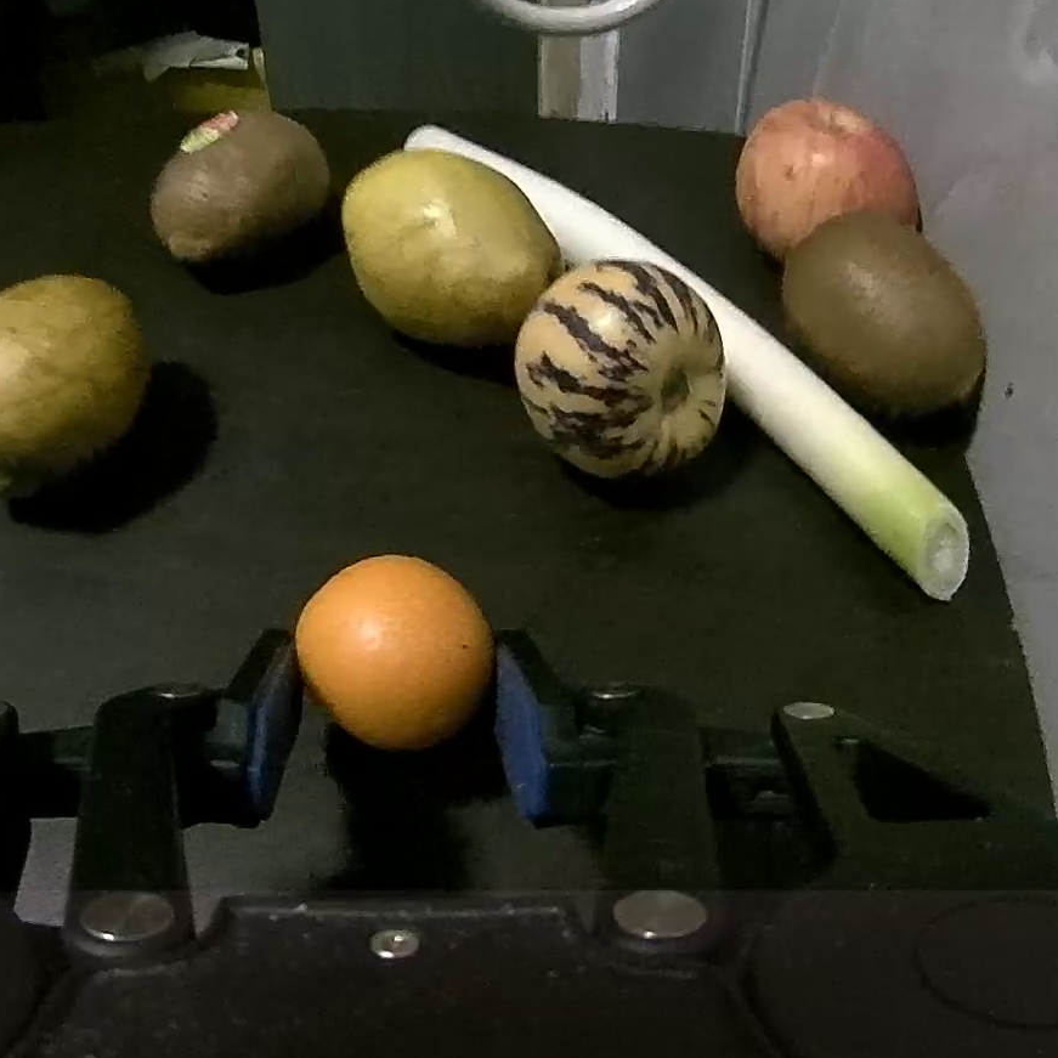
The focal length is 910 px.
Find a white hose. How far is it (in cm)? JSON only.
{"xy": [611, 17], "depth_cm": 50.0}
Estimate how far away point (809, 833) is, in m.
0.070
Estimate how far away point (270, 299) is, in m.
0.293
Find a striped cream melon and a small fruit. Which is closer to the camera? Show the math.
Striped cream melon: pixel (617, 357), depth ≈ 19.1 cm
Small fruit: pixel (395, 648), depth ≈ 13.2 cm
Depths: 13.2 < 19.1
Closer: small fruit
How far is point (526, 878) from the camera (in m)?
0.155
